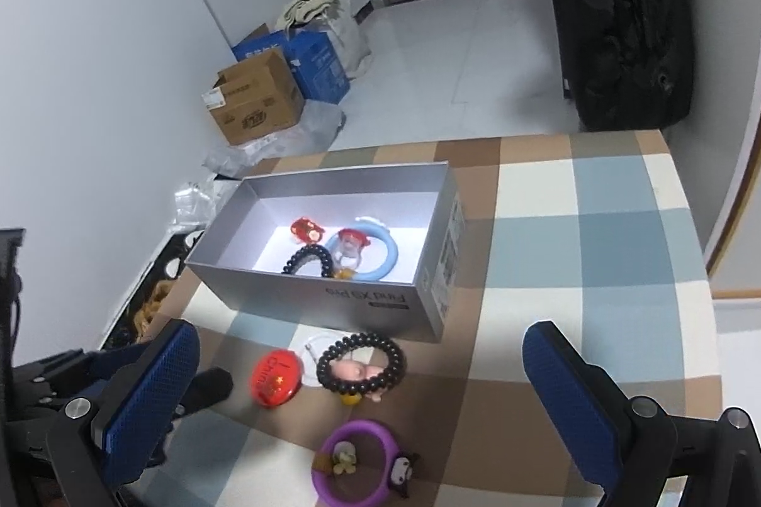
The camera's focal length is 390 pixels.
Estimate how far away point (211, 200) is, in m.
1.114
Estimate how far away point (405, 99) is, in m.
1.339
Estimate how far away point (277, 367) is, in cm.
24.0
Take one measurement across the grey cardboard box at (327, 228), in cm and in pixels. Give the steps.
Physical span ≈ 11.5 cm
Opposite edges: (313, 326), (336, 168)
Span in pixels = √((336 − 313)² + (326 − 168)²) = 160 px
